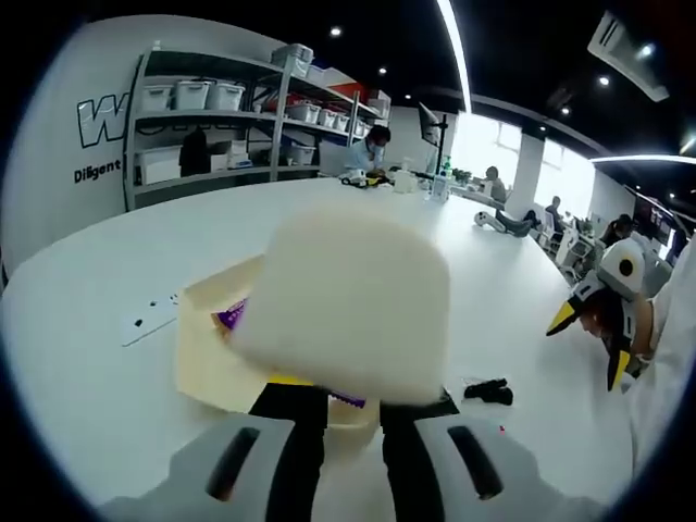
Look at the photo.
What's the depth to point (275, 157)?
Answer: Looks like 207.6 centimeters.
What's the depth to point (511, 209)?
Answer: Looks like 437.0 centimeters.
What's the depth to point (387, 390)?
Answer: Looks like 6.1 centimeters.
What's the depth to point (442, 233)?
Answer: Looks like 58.0 centimeters.
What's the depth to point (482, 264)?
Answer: Looks like 42.0 centimeters.
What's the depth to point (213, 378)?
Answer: Looks like 12.7 centimeters.
